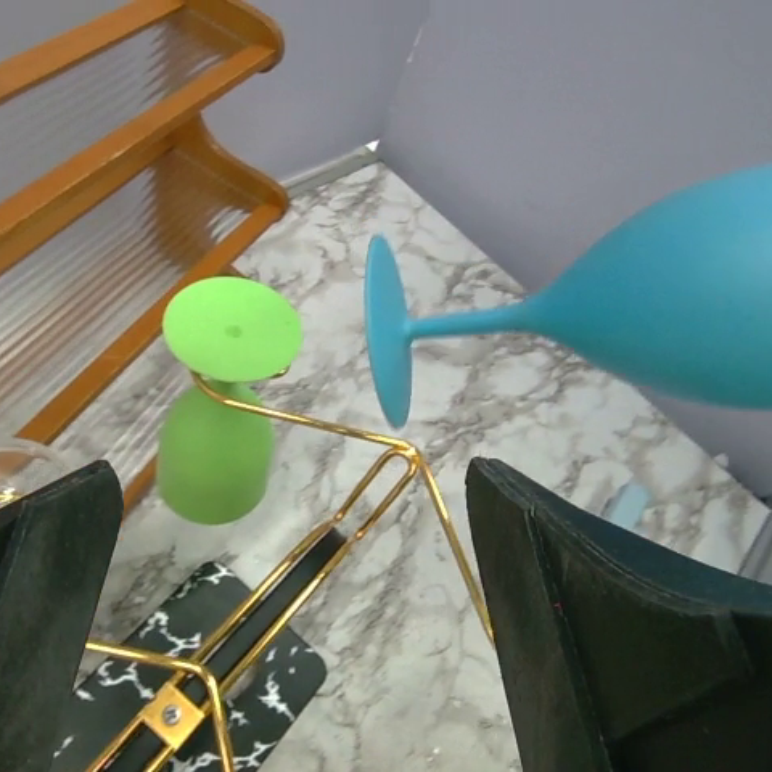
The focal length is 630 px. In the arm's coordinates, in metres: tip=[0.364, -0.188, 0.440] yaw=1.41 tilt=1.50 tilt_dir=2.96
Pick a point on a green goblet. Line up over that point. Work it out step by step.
Green goblet: at (232, 330)
Where the gripper would land: (209, 633)
Error right in the picture ≈ -0.003 m
Error up in the picture ≈ 0.158 m
Picture right, in the arm's axes = (cos(yaw), sin(yaw)) = (cos(1.41), sin(1.41)) = (0.160, 0.987)
Picture up, in the arm's axes = (-sin(yaw), cos(yaw)) = (-0.987, 0.160)
Move = error right * picture right + error up * picture up = -0.003 * (0.160, 0.987) + 0.158 * (-0.987, 0.160) = (-0.156, 0.022) m
Goal = tip + move = (0.364, -0.188) + (-0.156, 0.022) = (0.208, -0.166) m
Length of the move = sqrt((-0.156)^2 + 0.022^2) = 0.158 m
Lined up before the move (within 0.02 m)? 0.158 >= 0.02, so no
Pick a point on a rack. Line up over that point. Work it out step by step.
Rack: at (4, 234)
Where the gripper would land: (209, 633)
Error right in the picture ≈ -0.128 m
Error up in the picture ≈ 0.191 m
Picture right, in the arm's axes = (cos(yaw), sin(yaw)) = (cos(1.41), sin(1.41)) = (0.160, 0.987)
Picture up, in the arm's axes = (-sin(yaw), cos(yaw)) = (-0.987, 0.160)
Move = error right * picture right + error up * picture up = -0.128 * (0.160, 0.987) + 0.191 * (-0.987, 0.160) = (-0.209, -0.096) m
Goal = tip + move = (0.364, -0.188) + (-0.209, -0.096) = (0.155, -0.284) m
Length of the move = sqrt((-0.209)^2 + (-0.096)^2) = 0.230 m
Lined up before the move (within 0.02 m)? 0.230 >= 0.02, so no
